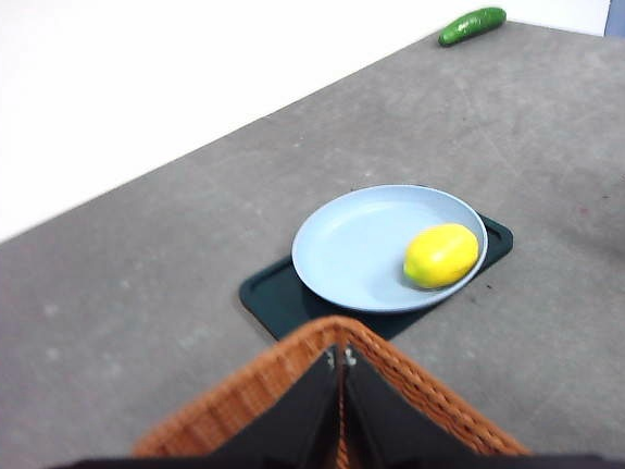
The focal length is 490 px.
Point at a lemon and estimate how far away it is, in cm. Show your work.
Position in the image: (442, 252)
Opposite edges: (414, 281), (467, 228)
Apparent size = sqrt((467 - 414)**2 + (281 - 228)**2) = 75 px
True size ~ 7.3 cm
Distance = focal length * true size / apparent size = 490 * 7.3 / 75 = 47.7 cm
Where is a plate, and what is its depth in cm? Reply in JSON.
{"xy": [348, 249], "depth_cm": 55.7}
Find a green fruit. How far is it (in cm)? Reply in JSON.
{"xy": [488, 19], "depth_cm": 98.7}
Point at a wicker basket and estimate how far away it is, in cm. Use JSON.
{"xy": [203, 424], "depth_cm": 35.7}
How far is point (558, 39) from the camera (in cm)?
94.4
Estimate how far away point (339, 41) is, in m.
0.907
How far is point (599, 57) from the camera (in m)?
0.863
